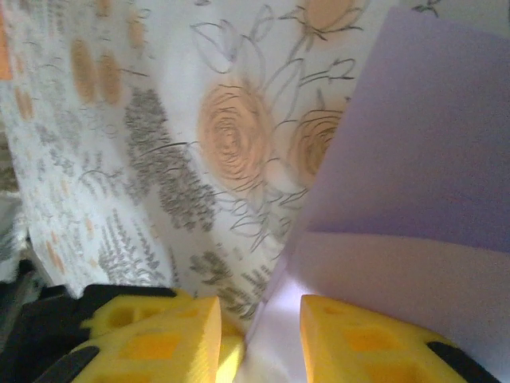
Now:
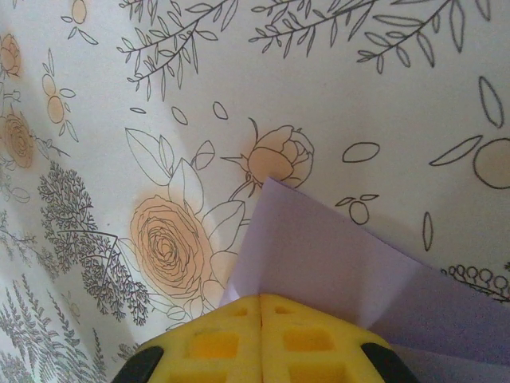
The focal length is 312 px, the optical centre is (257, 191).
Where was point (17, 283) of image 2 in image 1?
[109, 219]
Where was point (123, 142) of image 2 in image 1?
[190, 42]
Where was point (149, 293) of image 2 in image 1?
[215, 193]
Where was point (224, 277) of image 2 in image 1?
[284, 151]
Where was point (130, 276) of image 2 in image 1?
[199, 181]
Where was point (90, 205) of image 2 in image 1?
[164, 119]
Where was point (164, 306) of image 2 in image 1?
[229, 203]
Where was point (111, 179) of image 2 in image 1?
[181, 85]
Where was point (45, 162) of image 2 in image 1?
[128, 91]
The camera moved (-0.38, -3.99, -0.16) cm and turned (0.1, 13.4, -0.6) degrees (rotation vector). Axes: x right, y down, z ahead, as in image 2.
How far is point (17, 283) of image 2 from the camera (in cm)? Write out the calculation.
Same point in image 1: (109, 219)
Lens distortion: small
With the camera's turn undone = (109, 219) rotated by (-0.1, -13.4, 0.6) degrees = (6, 222)
Shift in y = 222 − 283 = -61 px
Pixels from centre = 222 − 191 = 31 px
Depth = (focal length × move down − pixels from centre × move ahead) / shift = (312 × (-3.99) − 31 × (-0.16)) / (-61) = (-1244.88 − (-4.96)) / (-61) = -1239.92 / (-61) = 20.3 cm
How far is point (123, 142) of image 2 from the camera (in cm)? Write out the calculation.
Same point in image 1: (190, 42)
Lens distortion: small
With the camera's turn undone = (190, 42) rotated by (-0.1, -13.4, 0.6) degrees = (110, 29)
Shift in y = 29 − 142 = -113 px
Pixels from centre = 29 − 191 = -162 px
Depth = (focal length × move down − pixels from centre × move ahead) / shift = (312 × (-3.99) − (-162) × (-0.16)) / (-113) = (-1244.88 − 25.92) / (-113) = -1270.8 / (-113) = 11.2 cm
